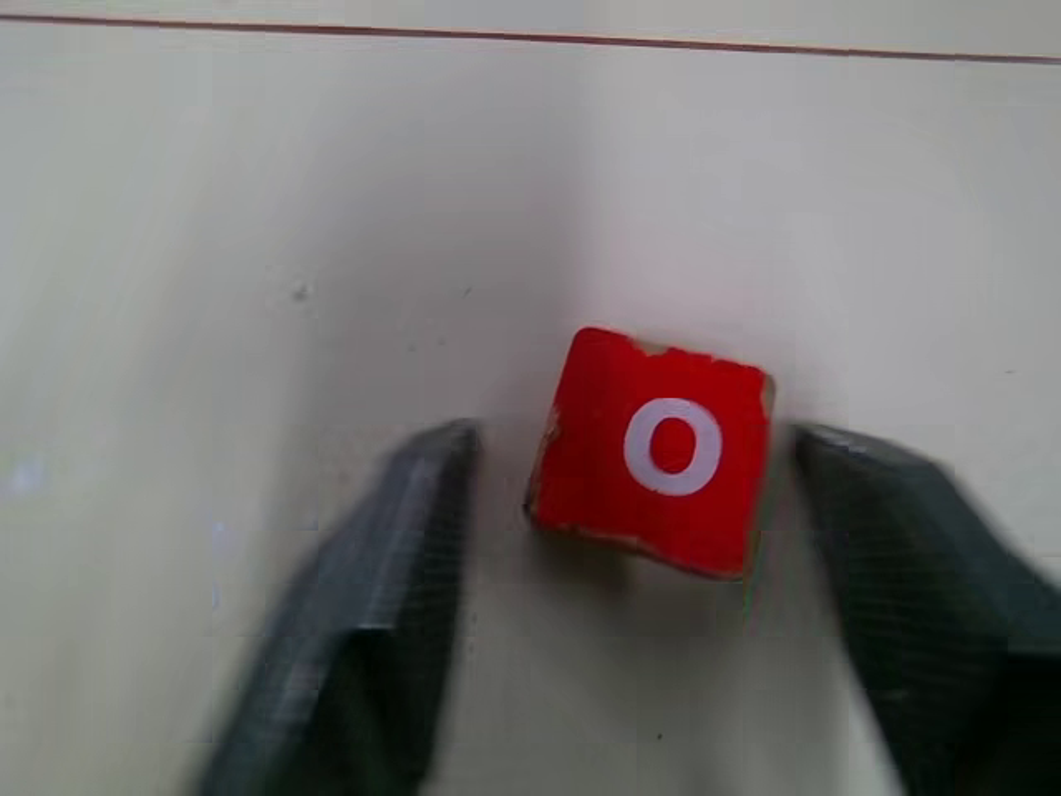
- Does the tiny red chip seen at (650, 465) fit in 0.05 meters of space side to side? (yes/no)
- Yes.
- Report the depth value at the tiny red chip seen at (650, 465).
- 9.3 centimeters or so.
